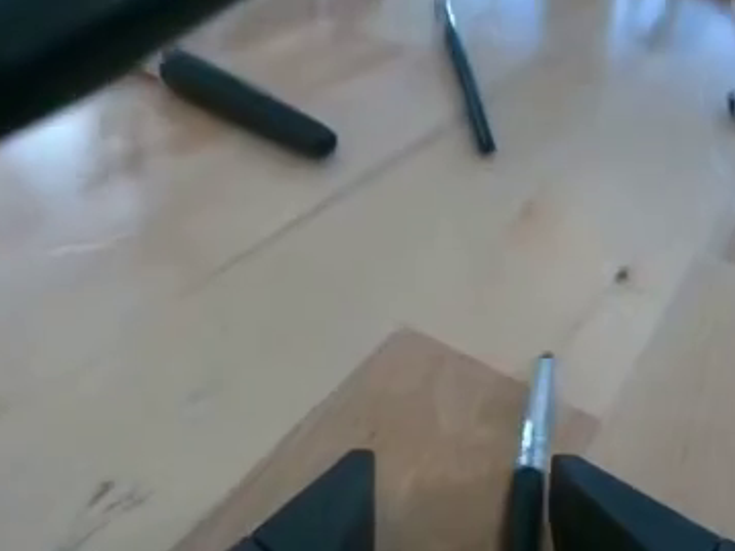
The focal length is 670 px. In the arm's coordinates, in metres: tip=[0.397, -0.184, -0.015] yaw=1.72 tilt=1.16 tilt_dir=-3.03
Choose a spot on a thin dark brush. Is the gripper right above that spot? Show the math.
Thin dark brush: at (521, 535)
Where the gripper would land: (469, 489)
Offset right in the picture ≈ 0.008 m
Offset up in the picture ≈ -0.008 m
Picture right, in the arm's axes = (cos(yaw), sin(yaw)) = (cos(1.72), sin(1.72)) = (-0.149, 0.989)
Picture up, in the arm's axes = (-sin(yaw), cos(yaw)) = (-0.989, -0.149)
Move = offset right * picture right + offset up * picture up = 0.008 * (-0.149, 0.989) + (-0.008) * (-0.989, -0.149) = (0.007, 0.009) m
Goal = tip + move = (0.397, -0.184) + (0.007, 0.009) = (0.404, -0.175) m
Distance to move = sqrt(0.007^2 + 0.009^2) = 0.011 m
Lined up (within 0.02 m)? 0.011 < 0.02, so yes
